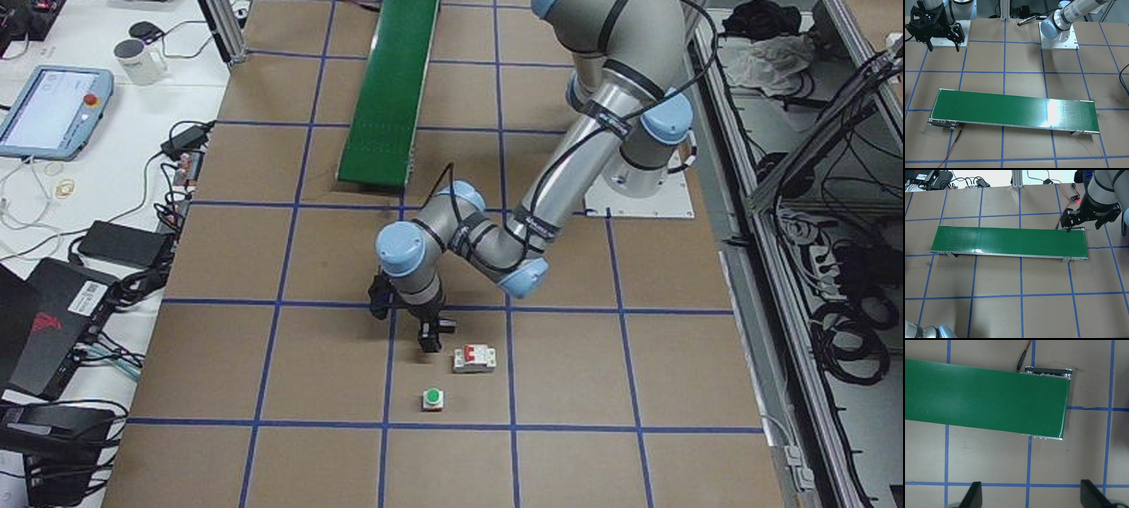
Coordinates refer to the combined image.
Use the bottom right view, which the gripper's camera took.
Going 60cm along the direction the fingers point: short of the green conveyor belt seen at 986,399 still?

no

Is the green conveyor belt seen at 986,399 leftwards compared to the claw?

yes

